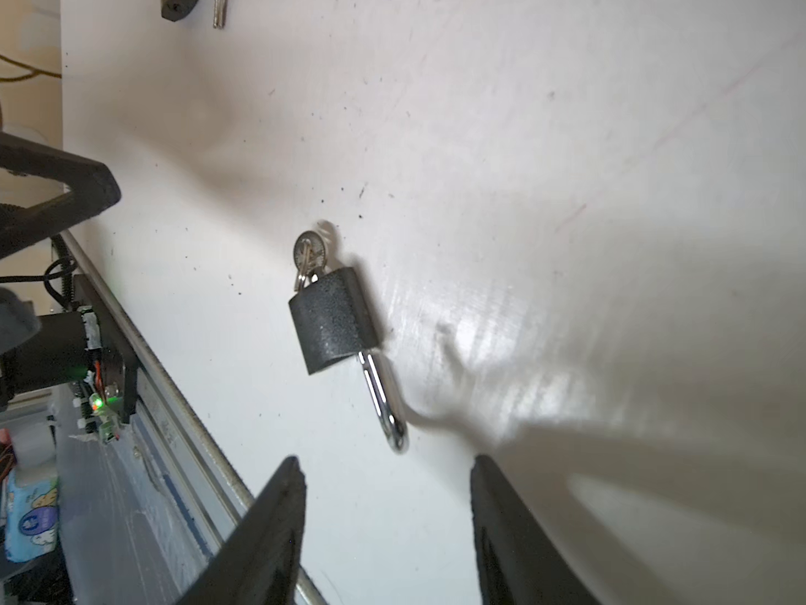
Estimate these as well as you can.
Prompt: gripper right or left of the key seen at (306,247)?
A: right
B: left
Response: A

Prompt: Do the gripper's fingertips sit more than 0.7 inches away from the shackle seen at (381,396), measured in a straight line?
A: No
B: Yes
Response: B

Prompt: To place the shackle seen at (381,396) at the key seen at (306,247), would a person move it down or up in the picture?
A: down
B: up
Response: B

